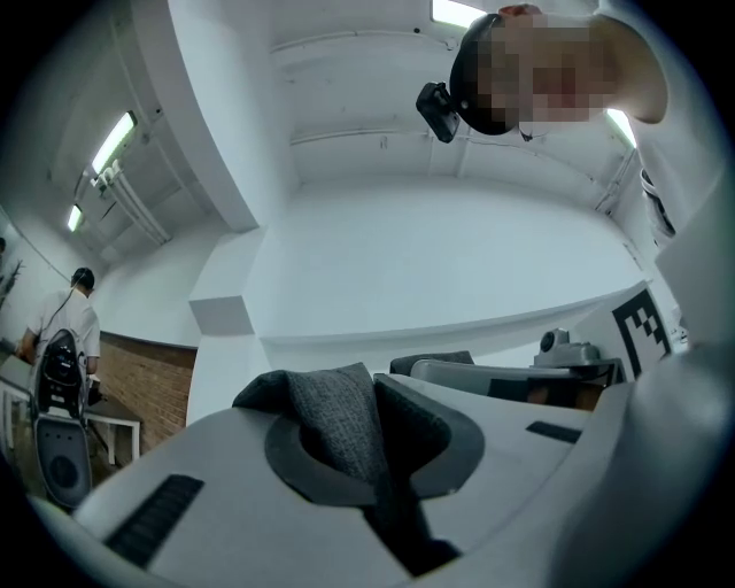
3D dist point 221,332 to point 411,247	47 inches.
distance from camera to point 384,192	55 inches.
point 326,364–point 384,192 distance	56 inches.
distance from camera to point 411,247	41 inches.
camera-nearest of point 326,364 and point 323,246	Point 326,364.
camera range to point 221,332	30 inches.
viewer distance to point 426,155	56 inches.
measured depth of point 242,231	38 inches.
